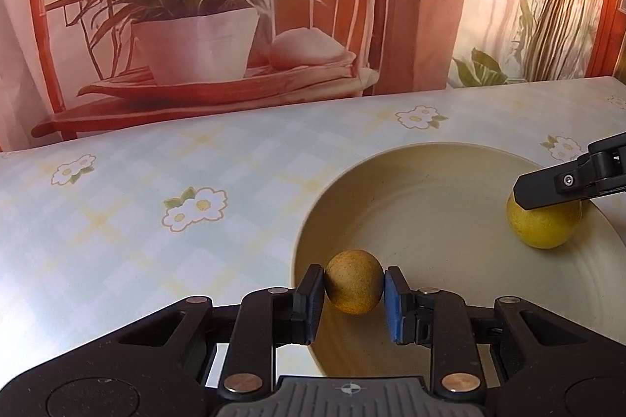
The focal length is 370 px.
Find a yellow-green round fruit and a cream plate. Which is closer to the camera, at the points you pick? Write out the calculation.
Yellow-green round fruit: at (354, 274), depth ≈ 14.6 cm
Cream plate: at (426, 207), depth ≈ 22.8 cm
Comparison: 14.6 < 22.8
Answer: yellow-green round fruit
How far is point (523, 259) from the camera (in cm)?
20.2
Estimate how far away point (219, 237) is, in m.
0.21
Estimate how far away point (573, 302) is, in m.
0.18
